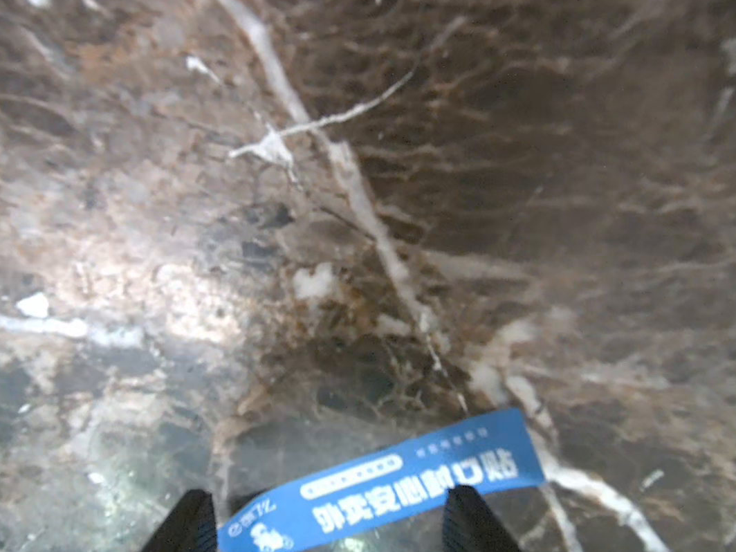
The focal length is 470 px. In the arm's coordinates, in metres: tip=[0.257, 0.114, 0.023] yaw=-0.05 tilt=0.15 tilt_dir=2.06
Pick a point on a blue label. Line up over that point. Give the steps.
Blue label: at (393, 485)
Where the gripper would land: (336, 458)
Gap right in the image ~ 0.013 m
Gap up in the image ~ -0.006 m
Image right, in the arm's axes = (cos(yaw), sin(yaw)) = (cos(-0.05), sin(-0.05)) = (0.999, -0.050)
Image up, in the arm's axes = (-sin(yaw), cos(yaw)) = (0.050, 0.999)
Move = gap right * image right + gap up * image up = 0.013 * (0.999, -0.050) + (-0.006) * (0.050, 0.999) = (0.013, -0.007) m
Target = tip + move = (0.257, 0.114) + (0.013, -0.007) = (0.270, 0.107) m
Distance to move = sqrt(0.013**2 + (-0.007)**2) = 0.015 m
Lined up to begin with (within 0.02 m)? 0.015 < 0.02, so yes
